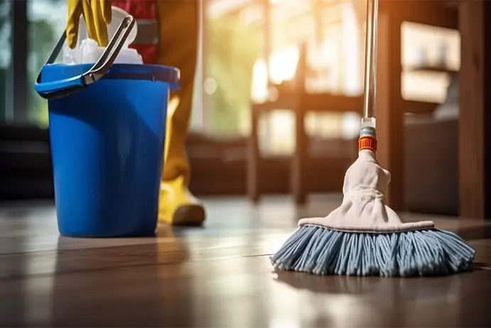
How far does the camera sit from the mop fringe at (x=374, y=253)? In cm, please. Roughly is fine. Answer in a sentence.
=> Along the camera's viewing axis, the mop fringe at (x=374, y=253) is 147 cm out.
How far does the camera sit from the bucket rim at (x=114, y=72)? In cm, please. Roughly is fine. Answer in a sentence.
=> Along the camera's viewing axis, the bucket rim at (x=114, y=72) is 191 cm out.
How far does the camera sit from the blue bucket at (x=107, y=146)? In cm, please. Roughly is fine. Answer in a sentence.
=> Along the camera's viewing axis, the blue bucket at (x=107, y=146) is 194 cm out.
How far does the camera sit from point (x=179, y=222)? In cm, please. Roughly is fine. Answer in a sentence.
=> Along the camera's viewing axis, point (x=179, y=222) is 228 cm out.
